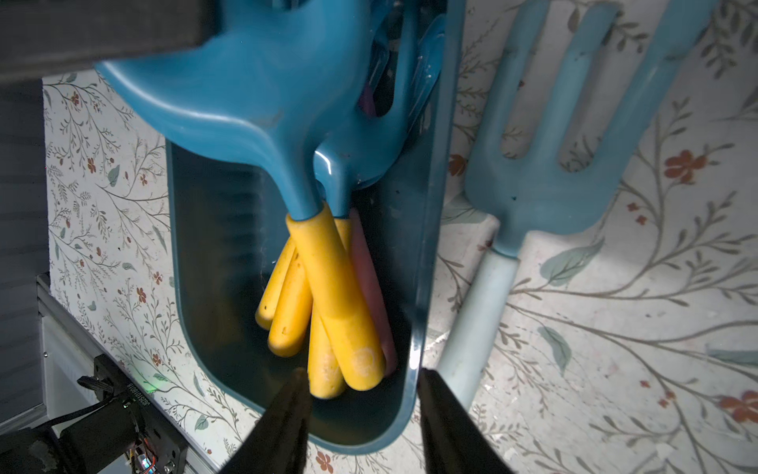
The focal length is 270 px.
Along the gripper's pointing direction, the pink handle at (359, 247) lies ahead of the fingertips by 2.9 in.
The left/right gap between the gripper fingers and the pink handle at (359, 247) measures 0.3 in to the left.
